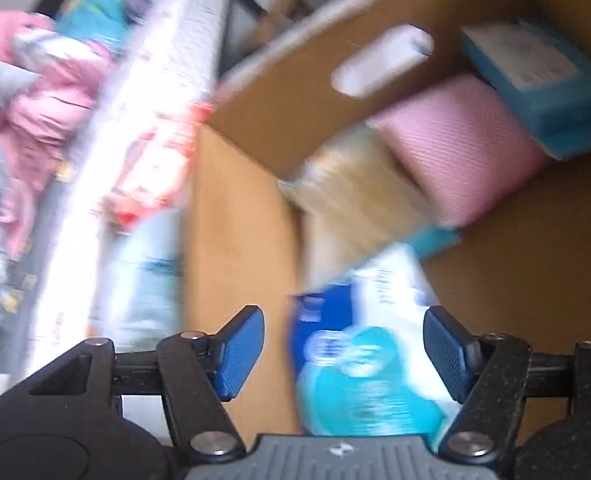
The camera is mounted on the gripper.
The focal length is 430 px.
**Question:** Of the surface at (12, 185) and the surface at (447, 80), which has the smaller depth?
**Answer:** the surface at (447, 80)

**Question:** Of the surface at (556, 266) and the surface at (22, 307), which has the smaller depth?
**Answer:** the surface at (556, 266)

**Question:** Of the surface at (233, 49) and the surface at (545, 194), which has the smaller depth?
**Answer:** the surface at (545, 194)

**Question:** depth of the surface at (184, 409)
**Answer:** 2.7 inches

